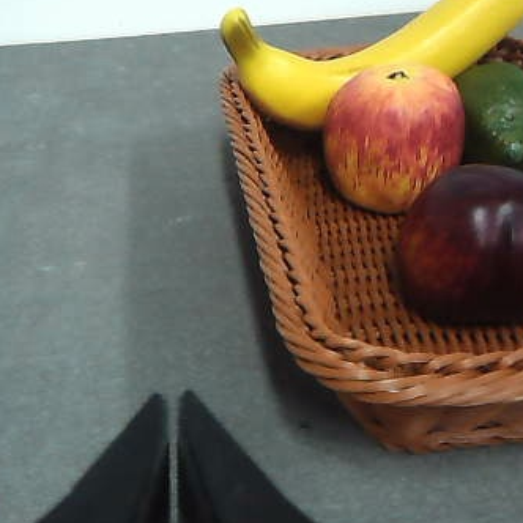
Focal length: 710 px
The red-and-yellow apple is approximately 67mm in width.
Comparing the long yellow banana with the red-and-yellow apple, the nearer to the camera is the red-and-yellow apple.
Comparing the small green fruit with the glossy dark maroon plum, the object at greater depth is the small green fruit.
